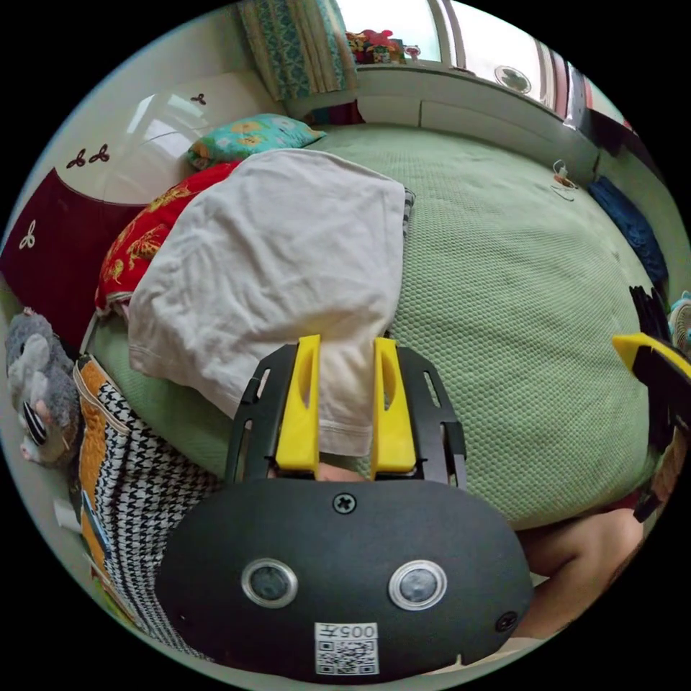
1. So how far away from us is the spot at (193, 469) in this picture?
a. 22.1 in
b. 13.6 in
b.
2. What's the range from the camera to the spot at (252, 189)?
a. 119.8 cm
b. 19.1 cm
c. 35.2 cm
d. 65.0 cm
b.
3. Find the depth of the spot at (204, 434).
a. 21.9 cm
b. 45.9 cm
a.
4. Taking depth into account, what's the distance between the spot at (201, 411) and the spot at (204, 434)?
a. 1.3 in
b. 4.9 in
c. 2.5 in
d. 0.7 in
a.
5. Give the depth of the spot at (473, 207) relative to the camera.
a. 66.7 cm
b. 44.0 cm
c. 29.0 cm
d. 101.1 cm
c.
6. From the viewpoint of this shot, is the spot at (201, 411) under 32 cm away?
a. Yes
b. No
a.
